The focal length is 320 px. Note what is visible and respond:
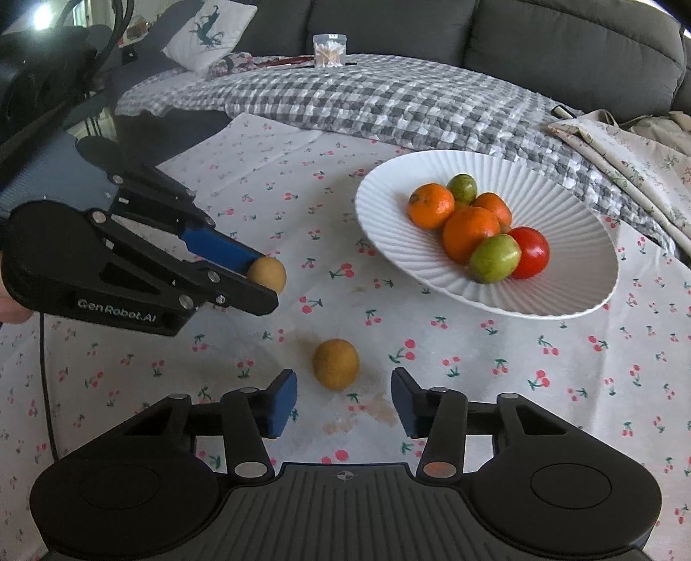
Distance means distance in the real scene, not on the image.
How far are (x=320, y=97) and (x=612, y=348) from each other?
1.575 feet

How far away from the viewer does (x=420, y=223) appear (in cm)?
22.9

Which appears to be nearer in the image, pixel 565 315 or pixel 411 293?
pixel 565 315

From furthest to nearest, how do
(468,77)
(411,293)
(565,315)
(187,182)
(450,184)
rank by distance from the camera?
(468,77) > (187,182) > (450,184) > (411,293) > (565,315)

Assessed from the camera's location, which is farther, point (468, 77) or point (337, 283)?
point (468, 77)

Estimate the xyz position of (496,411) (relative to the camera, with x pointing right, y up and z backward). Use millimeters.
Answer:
(44, -33, -83)

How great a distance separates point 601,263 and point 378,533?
242 mm

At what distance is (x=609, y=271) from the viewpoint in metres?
0.17

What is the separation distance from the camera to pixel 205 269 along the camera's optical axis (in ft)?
0.47

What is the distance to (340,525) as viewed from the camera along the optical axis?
0.141 feet

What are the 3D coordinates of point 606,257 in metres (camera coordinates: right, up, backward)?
(0.197, 0.031, -0.185)

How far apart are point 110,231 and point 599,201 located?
40.8cm

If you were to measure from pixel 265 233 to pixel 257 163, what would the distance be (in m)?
0.16

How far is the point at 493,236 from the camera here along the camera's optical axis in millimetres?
184

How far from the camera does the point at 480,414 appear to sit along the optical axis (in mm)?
84

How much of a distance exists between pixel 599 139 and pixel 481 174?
195mm

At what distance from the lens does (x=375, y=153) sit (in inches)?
14.23

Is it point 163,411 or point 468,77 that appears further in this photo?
point 468,77

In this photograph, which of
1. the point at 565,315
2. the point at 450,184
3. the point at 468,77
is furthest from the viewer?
the point at 468,77

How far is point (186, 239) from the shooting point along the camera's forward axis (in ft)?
0.55

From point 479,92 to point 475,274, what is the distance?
391 millimetres

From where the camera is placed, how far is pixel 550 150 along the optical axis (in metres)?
0.29

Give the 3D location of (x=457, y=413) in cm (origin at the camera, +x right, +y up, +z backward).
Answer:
(3.0, -3.1, -7.9)
